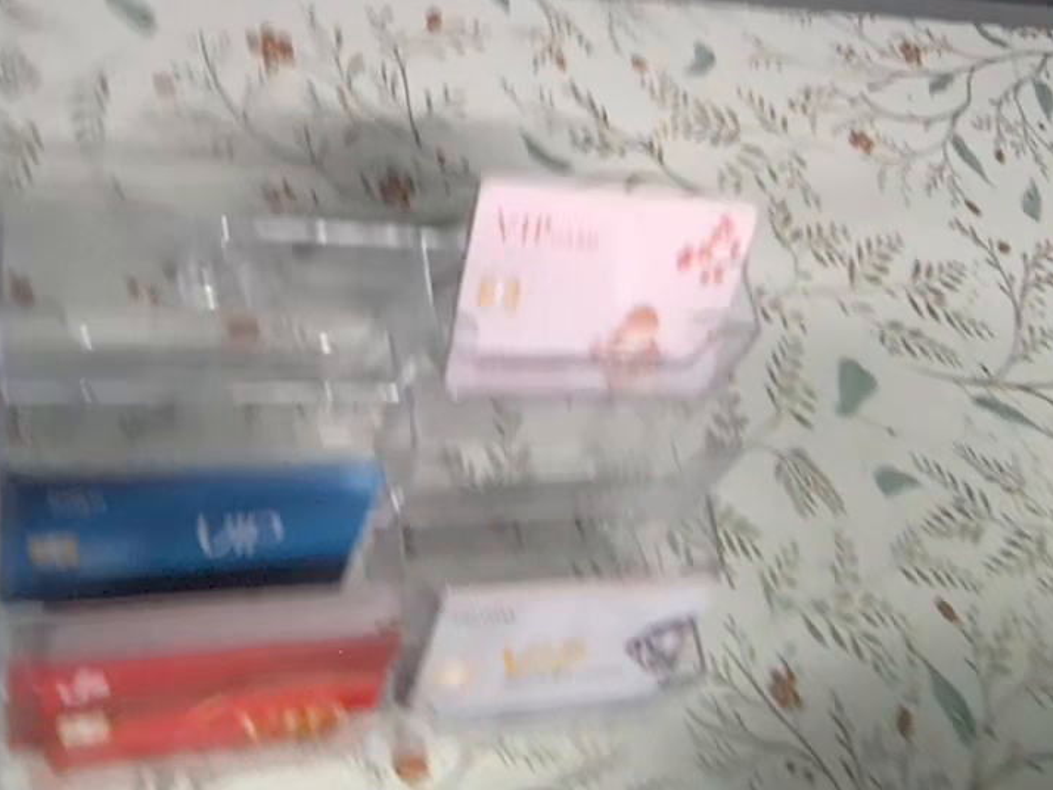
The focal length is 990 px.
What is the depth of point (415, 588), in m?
0.257
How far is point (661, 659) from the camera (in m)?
0.298
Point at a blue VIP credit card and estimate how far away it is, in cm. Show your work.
Location: (238, 525)
Edges: (0, 536), (364, 526)
Apparent size = sqrt((364 - 0)**2 + (536 - 526)**2) = 364 px
Physical size ~ 8.5 cm
Depth = focal length * physical size / apparent size = 990 * 8.5 / 364 = 23.1 cm
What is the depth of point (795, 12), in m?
0.537
